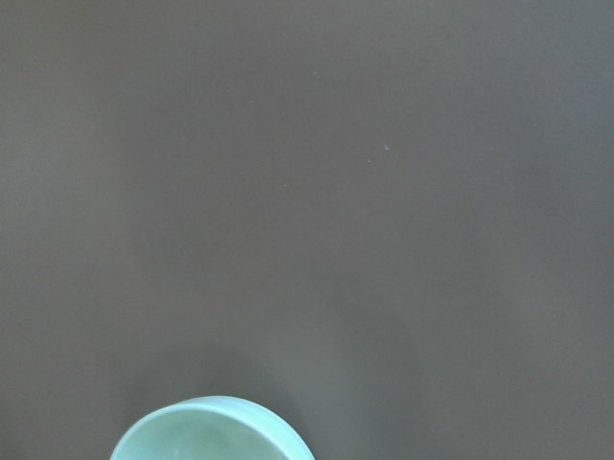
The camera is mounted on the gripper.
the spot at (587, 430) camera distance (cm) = 23
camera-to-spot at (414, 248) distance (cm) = 25
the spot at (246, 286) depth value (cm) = 28
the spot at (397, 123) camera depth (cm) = 25
